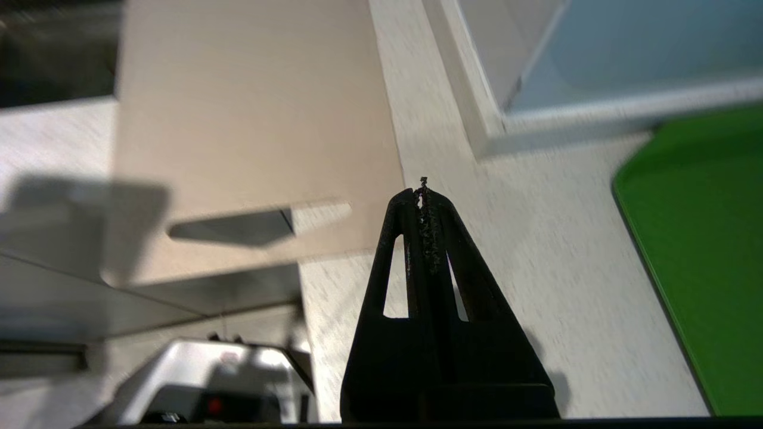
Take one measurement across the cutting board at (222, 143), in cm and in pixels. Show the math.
True size ≈ 23.4 cm
Edges: (116, 143), (395, 143)
Apparent size = 395 − 116 = 279 px
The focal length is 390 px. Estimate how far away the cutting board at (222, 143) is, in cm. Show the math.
Depth = focal length × true size / apparent size = 390 × 23.4 / 279 = 32.7 cm
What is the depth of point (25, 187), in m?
0.331
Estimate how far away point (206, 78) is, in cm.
33.6
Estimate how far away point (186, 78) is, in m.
0.336
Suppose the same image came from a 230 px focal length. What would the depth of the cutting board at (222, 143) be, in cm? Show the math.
Depth = focal length × true size / apparent size = 230 × 23.4 / 279 = 19.3 cm
